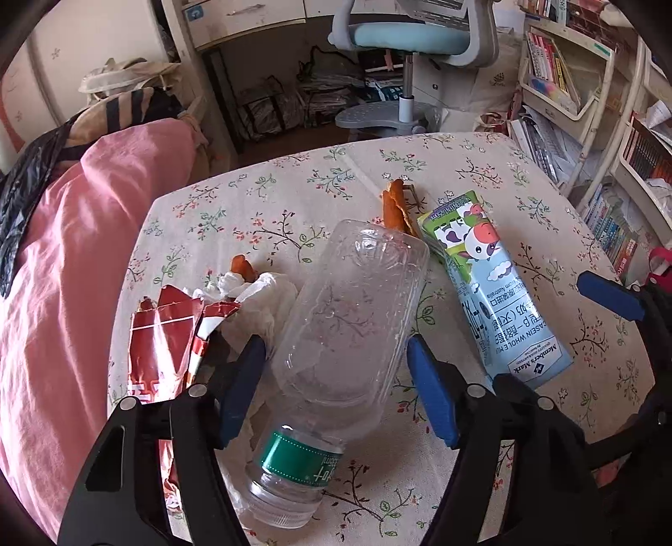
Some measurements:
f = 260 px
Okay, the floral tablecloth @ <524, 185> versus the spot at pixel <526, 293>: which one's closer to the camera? The spot at pixel <526, 293>.
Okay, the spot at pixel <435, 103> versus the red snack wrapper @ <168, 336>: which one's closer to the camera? The red snack wrapper @ <168, 336>.
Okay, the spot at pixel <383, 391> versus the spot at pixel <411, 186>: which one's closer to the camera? The spot at pixel <383, 391>.
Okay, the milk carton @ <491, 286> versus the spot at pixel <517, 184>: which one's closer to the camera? The milk carton @ <491, 286>.
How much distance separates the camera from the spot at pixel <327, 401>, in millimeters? 98 millimeters.
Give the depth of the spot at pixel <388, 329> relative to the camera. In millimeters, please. 112 millimeters.
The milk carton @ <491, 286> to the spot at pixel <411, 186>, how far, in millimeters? 130 millimeters.
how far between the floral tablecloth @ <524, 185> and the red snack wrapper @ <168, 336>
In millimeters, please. 347 millimeters.
